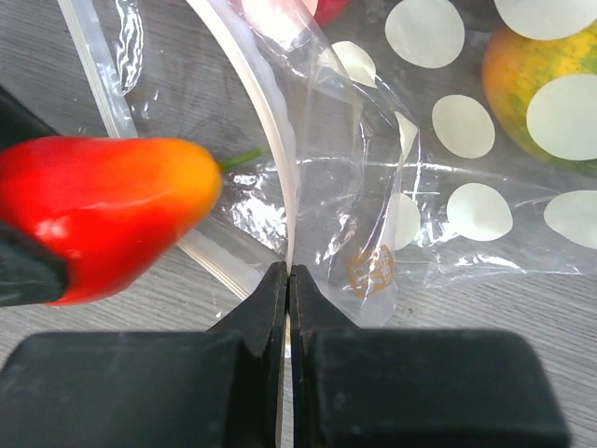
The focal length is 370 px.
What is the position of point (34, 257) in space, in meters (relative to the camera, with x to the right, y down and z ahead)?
(-0.075, 0.008, 0.105)

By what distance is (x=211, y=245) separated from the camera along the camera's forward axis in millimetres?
186

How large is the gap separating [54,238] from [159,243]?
1.27 inches

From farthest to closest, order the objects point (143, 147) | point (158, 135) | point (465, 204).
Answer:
point (158, 135), point (465, 204), point (143, 147)

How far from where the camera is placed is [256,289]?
11.2 cm

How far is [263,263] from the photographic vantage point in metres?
0.188

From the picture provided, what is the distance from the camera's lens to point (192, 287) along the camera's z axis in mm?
200

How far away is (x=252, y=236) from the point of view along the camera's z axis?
7.67 inches

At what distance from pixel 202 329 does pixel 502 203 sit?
0.167 m

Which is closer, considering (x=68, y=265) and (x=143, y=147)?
(x=68, y=265)

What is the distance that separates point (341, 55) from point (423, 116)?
0.050 metres

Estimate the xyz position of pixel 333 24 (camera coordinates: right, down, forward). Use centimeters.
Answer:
(2.0, -10.1, 18.0)

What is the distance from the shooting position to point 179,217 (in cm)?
13.1

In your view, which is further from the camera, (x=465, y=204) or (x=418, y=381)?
(x=465, y=204)

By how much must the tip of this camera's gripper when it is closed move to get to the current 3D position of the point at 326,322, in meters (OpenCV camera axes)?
(0.010, 0.004, -0.063)

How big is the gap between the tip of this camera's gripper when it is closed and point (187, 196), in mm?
50

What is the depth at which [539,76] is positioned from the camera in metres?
0.145

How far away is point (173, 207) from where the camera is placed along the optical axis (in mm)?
128

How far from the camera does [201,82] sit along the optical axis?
197mm

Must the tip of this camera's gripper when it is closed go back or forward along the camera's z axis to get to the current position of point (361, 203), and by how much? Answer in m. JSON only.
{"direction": "forward", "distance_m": 0.037}

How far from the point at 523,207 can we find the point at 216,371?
188 mm

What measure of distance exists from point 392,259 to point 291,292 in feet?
0.292

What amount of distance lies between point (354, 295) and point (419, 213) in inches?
2.07

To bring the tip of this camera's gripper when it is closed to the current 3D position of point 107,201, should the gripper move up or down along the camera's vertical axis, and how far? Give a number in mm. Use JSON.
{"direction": "up", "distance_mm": 27}

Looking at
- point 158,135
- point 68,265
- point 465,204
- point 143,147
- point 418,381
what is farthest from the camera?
point 158,135

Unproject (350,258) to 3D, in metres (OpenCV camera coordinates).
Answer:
(0.029, 0.015, 0.186)

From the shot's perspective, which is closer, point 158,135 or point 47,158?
point 47,158
